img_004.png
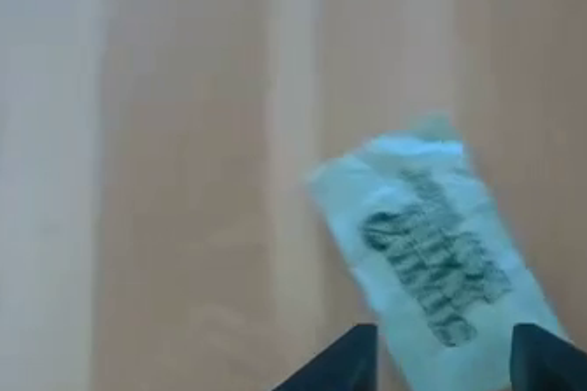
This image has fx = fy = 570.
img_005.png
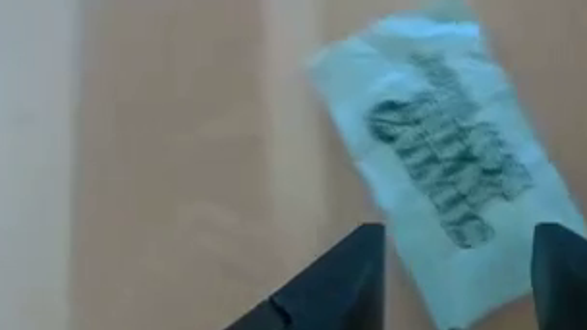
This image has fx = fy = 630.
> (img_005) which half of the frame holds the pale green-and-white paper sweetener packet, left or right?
right
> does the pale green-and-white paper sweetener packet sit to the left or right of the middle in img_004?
right
